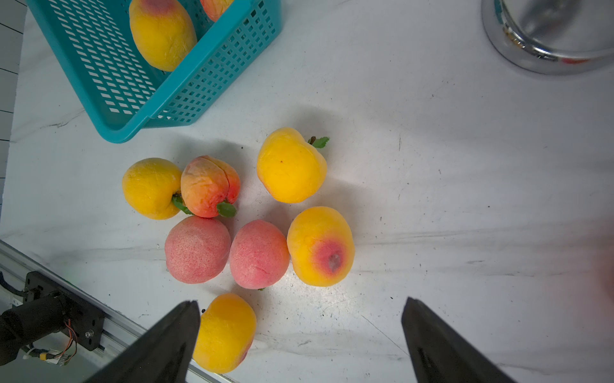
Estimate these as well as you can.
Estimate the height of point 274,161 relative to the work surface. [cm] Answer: 6.9
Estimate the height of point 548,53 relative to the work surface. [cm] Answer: 1.8
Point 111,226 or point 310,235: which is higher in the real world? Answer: point 310,235
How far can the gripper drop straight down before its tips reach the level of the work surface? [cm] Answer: 18.4
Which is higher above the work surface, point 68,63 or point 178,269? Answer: point 68,63
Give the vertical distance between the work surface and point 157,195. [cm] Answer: 6.6
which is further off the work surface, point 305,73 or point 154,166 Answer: point 154,166
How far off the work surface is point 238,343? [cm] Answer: 5.6
